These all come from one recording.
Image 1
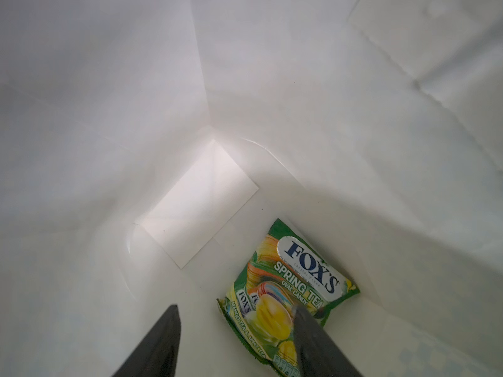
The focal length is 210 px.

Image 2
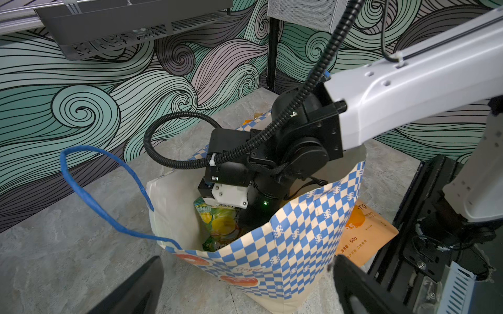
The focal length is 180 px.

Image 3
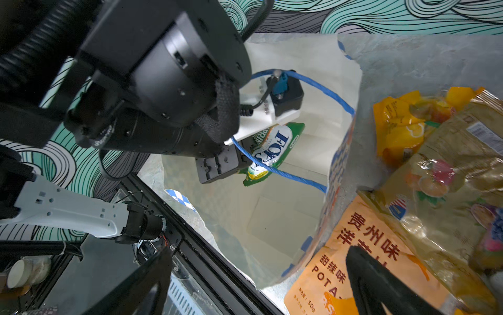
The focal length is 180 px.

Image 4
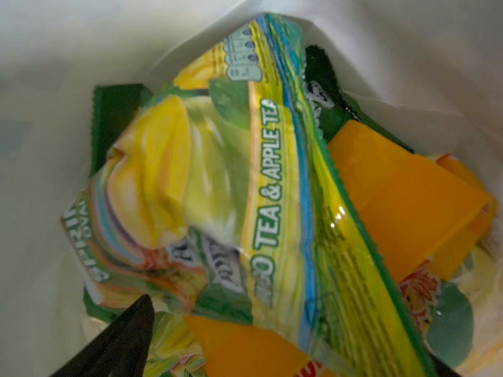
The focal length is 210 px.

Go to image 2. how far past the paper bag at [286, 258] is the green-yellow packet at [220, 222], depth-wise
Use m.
0.137 m
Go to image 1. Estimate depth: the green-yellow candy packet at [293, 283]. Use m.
0.263 m
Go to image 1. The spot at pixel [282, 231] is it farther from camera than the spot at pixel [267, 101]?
yes
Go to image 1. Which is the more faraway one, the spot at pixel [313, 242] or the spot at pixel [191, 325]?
the spot at pixel [313, 242]
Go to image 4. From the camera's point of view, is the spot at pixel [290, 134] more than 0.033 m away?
yes
